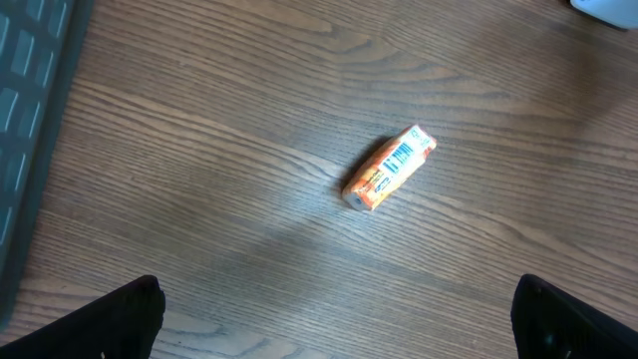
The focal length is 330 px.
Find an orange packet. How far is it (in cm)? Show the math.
Pixel: (397, 159)
Edges: (374, 154), (402, 183)
Span in the image = sqrt((402 - 374)**2 + (183 - 154)**2) = 40 px
True span ~ 3.1 cm
Distance = focal length * true span / span in the image = 330 * 3.1 / 40 = 25.6 cm
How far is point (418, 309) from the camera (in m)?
0.292
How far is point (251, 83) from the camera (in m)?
0.287
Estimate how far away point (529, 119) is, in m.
0.320
